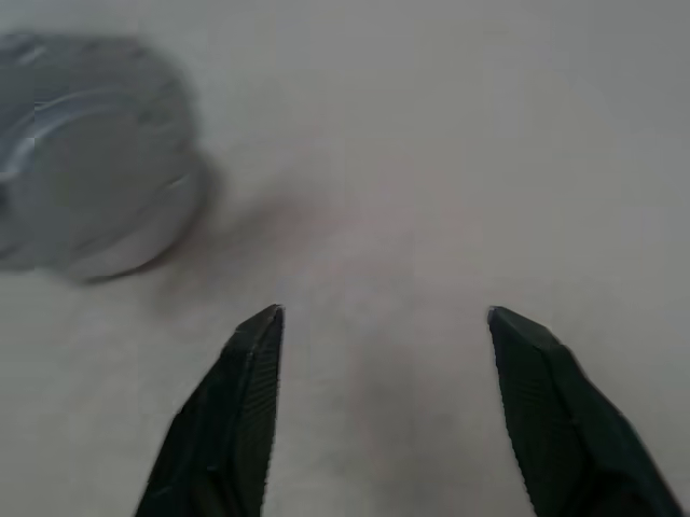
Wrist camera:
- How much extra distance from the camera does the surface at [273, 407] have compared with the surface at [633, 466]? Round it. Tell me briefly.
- The surface at [273, 407] is 3cm farther back.
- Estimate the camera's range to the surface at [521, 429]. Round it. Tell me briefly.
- It's 8cm away.
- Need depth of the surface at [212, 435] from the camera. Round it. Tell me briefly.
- It's 6cm away.
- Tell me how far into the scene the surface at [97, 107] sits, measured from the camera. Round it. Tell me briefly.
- Looks like 13cm.
